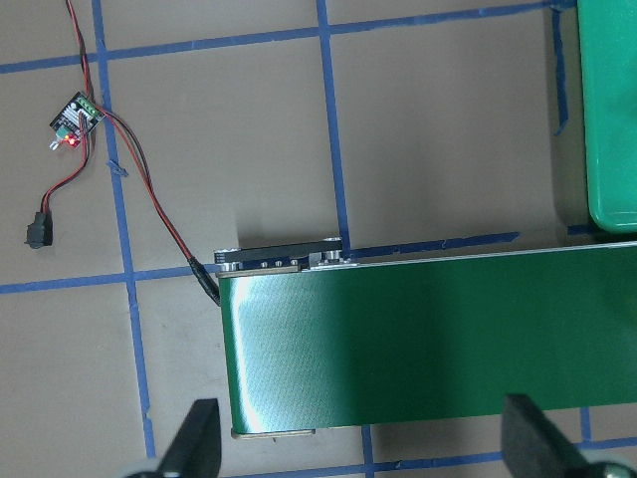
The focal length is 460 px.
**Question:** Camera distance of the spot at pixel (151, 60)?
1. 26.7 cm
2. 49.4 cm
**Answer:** 2.

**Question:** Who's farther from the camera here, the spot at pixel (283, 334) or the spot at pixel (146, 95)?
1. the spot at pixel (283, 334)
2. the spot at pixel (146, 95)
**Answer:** 2.

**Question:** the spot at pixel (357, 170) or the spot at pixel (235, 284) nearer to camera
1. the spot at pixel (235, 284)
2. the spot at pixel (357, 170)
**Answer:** 1.

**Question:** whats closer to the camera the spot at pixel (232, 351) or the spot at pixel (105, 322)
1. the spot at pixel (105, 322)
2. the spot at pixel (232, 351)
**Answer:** 2.

